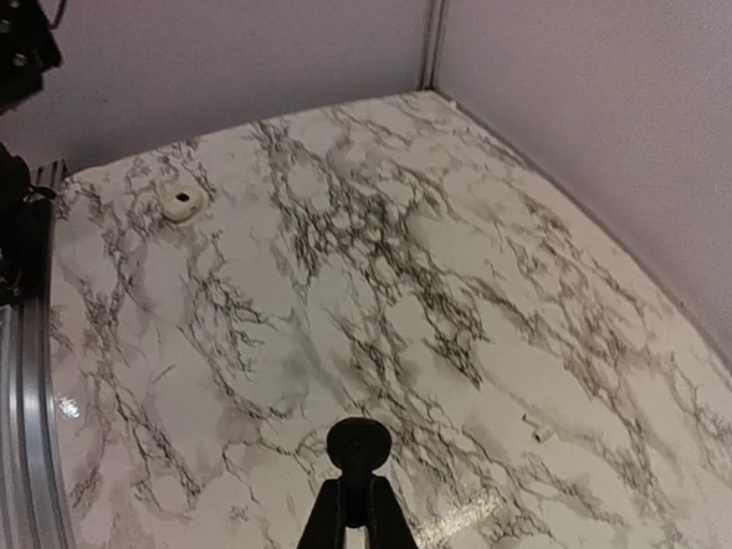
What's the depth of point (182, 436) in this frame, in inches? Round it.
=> about 13 in
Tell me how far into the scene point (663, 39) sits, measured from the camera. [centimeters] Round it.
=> about 39 cm
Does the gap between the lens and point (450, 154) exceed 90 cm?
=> nope
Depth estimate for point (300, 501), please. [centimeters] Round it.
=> about 30 cm
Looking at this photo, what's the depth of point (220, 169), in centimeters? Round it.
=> about 58 cm
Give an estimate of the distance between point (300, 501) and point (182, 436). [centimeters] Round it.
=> about 11 cm
